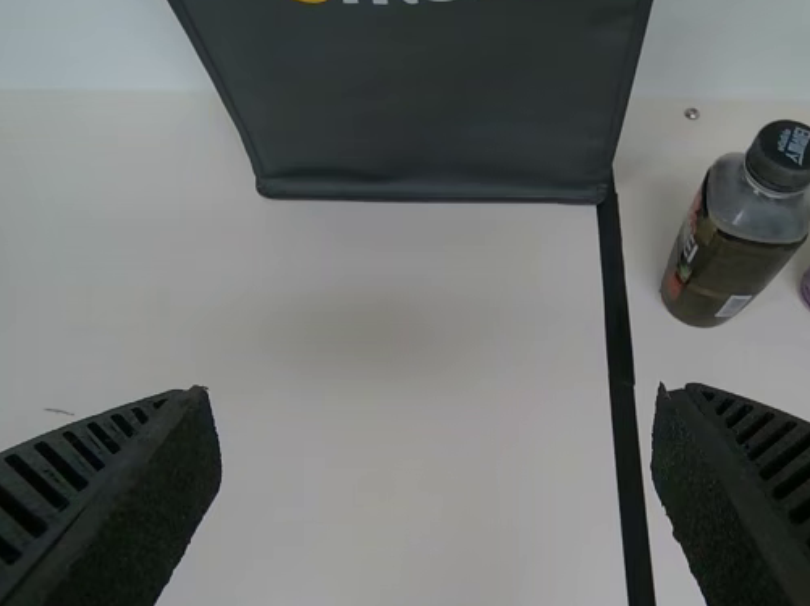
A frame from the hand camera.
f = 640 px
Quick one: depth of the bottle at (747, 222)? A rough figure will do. The bottle at (747, 222) has a depth from the camera of 0.38 meters.
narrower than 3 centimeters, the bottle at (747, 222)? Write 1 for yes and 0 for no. 0
